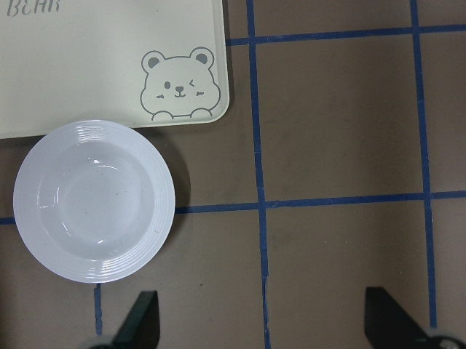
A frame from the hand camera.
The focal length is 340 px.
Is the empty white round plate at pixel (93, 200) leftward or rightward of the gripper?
left
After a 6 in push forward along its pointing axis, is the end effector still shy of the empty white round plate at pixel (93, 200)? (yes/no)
yes
